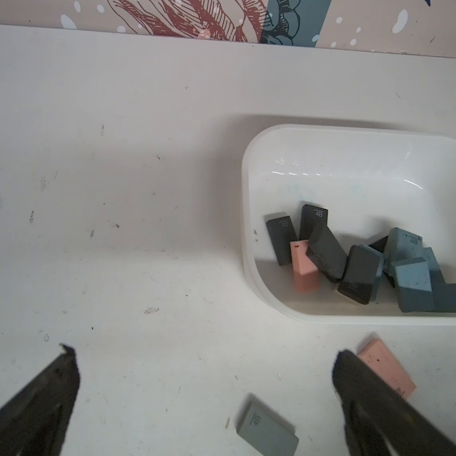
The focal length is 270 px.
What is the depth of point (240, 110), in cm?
33.6
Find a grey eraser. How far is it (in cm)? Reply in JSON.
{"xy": [269, 437], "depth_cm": 21.4}
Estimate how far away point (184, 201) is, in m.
0.288
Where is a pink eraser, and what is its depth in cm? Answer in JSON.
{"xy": [375, 355], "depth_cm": 24.1}
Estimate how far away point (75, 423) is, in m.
0.216
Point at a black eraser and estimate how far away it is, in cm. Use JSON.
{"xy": [282, 232], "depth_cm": 27.0}
